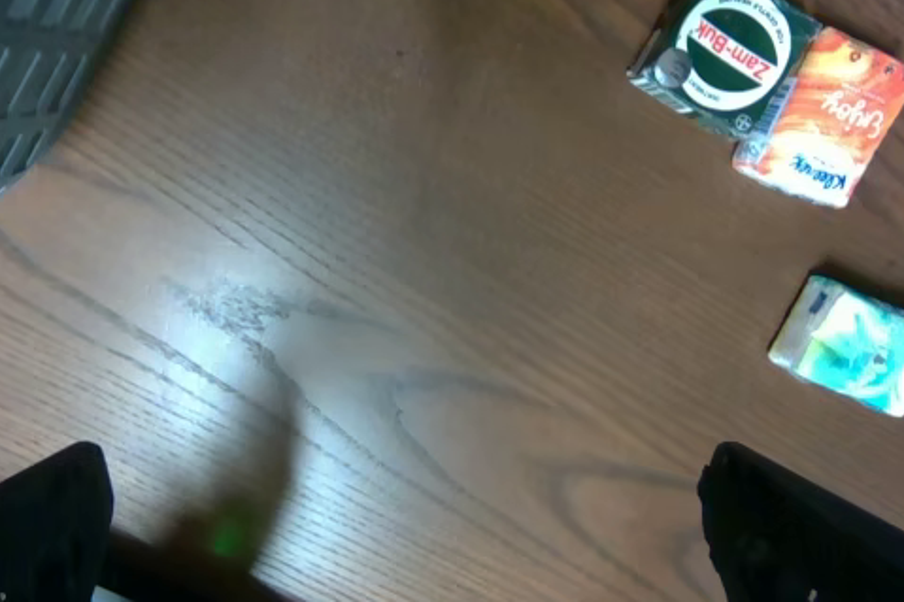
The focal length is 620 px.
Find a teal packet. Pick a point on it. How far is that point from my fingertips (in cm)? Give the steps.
Where the fingertips would meet: at (394, 481), depth ≈ 9.5 cm
Teal packet: at (855, 346), depth ≈ 31.8 cm
Ahead = object depth − fingertip depth = 31.8 − 9.5 = 22.3 cm
Right of the fingertips ≈ 23.9 cm
Down from the fingertips ≈ 0.9 cm
Total distance = √(ahead² + right² + down²) = √(22.3² + 23.9² + 0.9²) = 32.7 cm
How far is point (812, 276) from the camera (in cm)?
33.8
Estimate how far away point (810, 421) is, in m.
0.36
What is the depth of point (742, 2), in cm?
28.2
